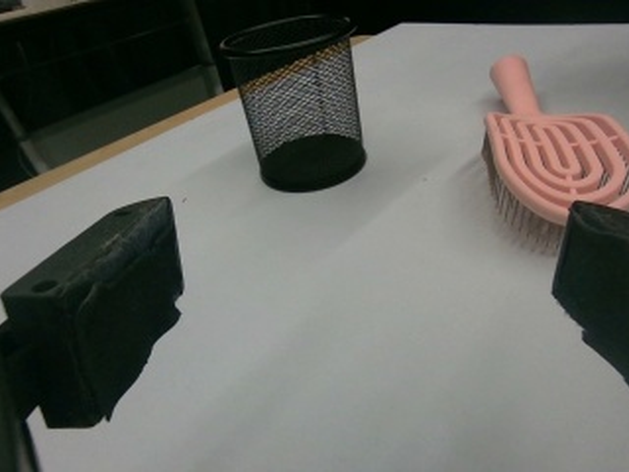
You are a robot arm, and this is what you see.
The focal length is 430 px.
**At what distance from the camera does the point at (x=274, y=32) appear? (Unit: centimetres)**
Around 31.3 cm

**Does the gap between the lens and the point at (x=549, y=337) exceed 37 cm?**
No

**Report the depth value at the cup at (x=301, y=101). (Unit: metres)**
Around 0.270 m

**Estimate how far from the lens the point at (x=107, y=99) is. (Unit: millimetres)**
Around 1712 mm

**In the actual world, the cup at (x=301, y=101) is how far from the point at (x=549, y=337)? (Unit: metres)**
Around 0.192 m

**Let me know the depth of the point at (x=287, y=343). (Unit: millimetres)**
Around 200 mm

